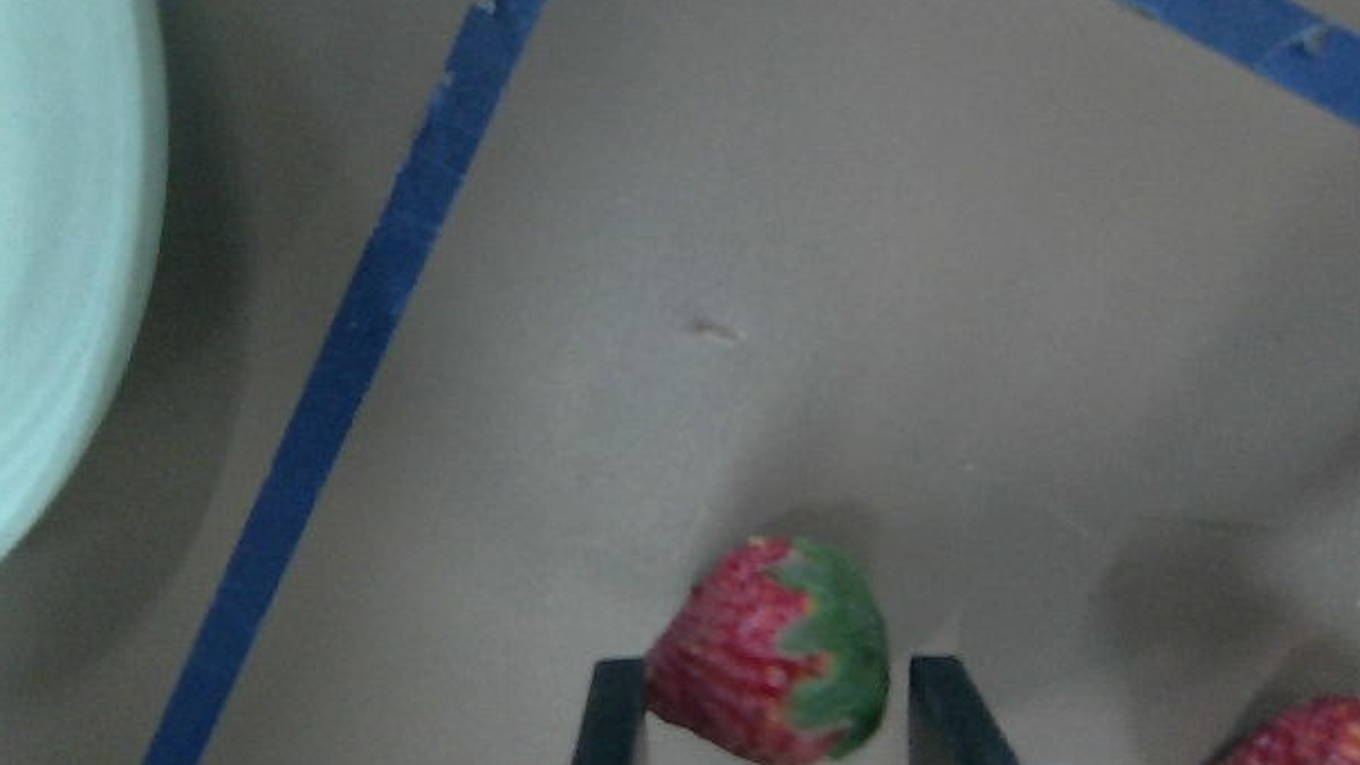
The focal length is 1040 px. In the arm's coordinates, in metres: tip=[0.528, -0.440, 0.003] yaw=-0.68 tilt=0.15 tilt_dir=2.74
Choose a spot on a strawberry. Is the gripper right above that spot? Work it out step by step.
Strawberry: pixel (770, 667)
Going straight down, the gripper lands at: (776, 721)
Error right in the image ~ 0.000 m
Error up in the image ~ 0.017 m
Image right, in the arm's axes = (cos(yaw), sin(yaw)) = (cos(-0.68), sin(-0.68)) = (0.778, -0.629)
Image up, in the arm's axes = (-sin(yaw), cos(yaw)) = (0.629, 0.778)
Move = error right * image right + error up * image up = 0.000 * (0.778, -0.629) + 0.017 * (0.629, 0.778) = (0.011, 0.013) m
New position = tip + move = (0.528, -0.440) + (0.011, 0.013) = (0.539, -0.427) m
Length of the move = sqrt(0.011**2 + 0.013**2) = 0.017 m
Lined up (within 0.02 m)? 0.017 < 0.02, so yes
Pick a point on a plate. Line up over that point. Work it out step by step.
Plate: pixel (68, 57)
Going straight down, the gripper lands at: (776, 721)
Error right in the image ~ -0.102 m
Error up in the image ~ 0.103 m
Image right, in the arm's axes = (cos(yaw), sin(yaw)) = (cos(-0.68), sin(-0.68)) = (0.778, -0.629)
Image up, in the arm's axes = (-sin(yaw), cos(yaw)) = (0.629, 0.778)
Move = error right * image right + error up * image up = -0.102 * (0.778, -0.629) + 0.103 * (0.629, 0.778) = (-0.015, 0.144) m
New position = tip + move = (0.528, -0.440) + (-0.015, 0.144) = (0.513, -0.296) m
Length of the move = sqrt((-0.015)**2 + 0.144**2) = 0.145 m
Already lined up (within 0.02 m)? 0.145 >= 0.02, so no
